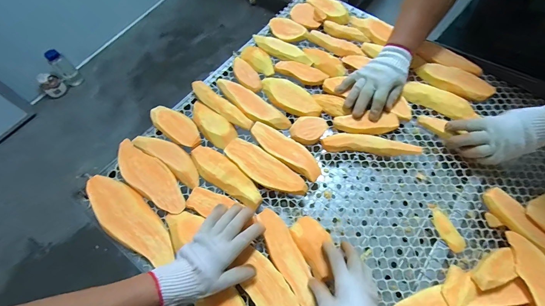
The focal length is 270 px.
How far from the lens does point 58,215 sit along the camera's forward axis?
1.393 metres

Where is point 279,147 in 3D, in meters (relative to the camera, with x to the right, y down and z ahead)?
(0.015, -0.012, 0.567)

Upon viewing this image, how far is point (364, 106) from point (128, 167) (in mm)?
498

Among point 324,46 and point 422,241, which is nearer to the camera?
point 422,241

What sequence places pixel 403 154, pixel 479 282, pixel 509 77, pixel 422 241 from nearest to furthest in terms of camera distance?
pixel 479 282 → pixel 422 241 → pixel 403 154 → pixel 509 77

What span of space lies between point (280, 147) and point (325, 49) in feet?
0.991

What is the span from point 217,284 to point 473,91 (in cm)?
65.6

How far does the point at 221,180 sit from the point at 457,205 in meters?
0.453

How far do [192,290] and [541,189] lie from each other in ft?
2.148

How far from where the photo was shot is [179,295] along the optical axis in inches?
14.93

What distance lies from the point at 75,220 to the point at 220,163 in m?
1.276

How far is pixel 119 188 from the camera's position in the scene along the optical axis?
1.681 ft

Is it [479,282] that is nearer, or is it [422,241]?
[479,282]

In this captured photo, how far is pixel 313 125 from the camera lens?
1.935 feet

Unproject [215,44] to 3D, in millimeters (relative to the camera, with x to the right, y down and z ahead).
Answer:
(-396, -754, 1890)

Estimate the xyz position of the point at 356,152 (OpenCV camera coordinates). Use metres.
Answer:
(0.177, -0.002, 0.574)

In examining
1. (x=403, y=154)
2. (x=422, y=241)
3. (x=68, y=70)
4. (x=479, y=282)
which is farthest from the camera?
(x=68, y=70)

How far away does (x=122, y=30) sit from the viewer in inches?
73.94

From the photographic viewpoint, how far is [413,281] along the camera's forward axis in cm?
45.7

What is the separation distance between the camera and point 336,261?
16.50 inches

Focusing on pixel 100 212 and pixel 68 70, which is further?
pixel 68 70

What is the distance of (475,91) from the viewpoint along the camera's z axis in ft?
1.972

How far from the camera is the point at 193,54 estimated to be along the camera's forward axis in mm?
1865
